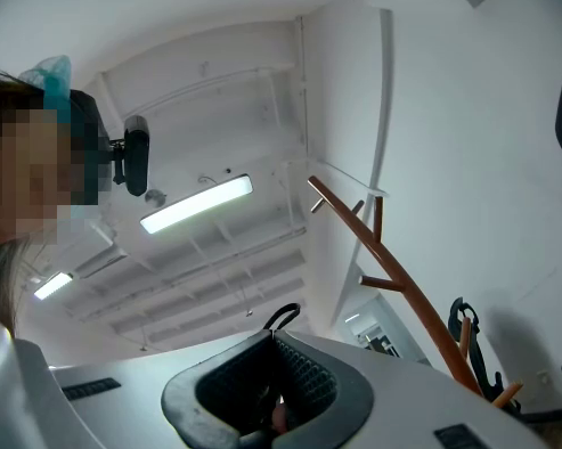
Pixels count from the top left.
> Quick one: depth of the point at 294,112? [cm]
171.0 cm
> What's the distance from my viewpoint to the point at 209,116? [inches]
58.8 in
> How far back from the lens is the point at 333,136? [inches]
54.8 in
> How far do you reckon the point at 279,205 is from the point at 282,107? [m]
1.304 m
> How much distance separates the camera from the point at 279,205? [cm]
255.0 cm
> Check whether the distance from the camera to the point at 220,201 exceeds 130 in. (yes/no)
no
